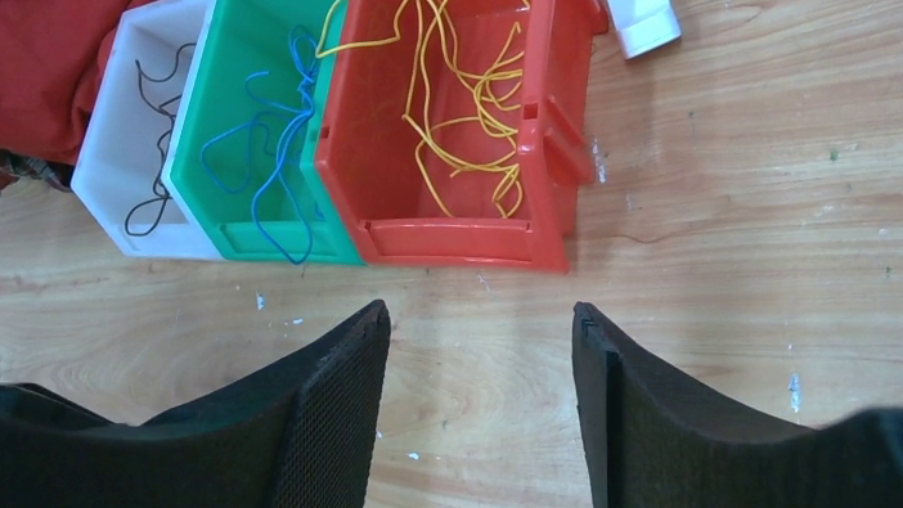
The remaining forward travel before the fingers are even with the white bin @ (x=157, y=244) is 17 centimeters.
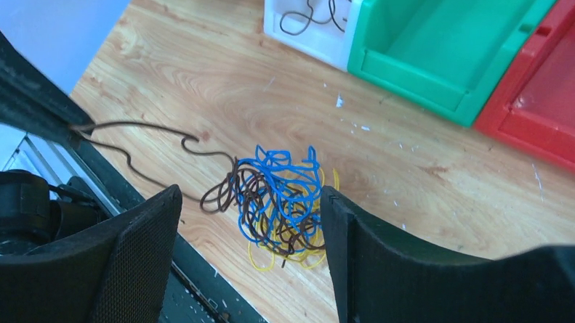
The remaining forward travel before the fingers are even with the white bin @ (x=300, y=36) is 23 centimeters.
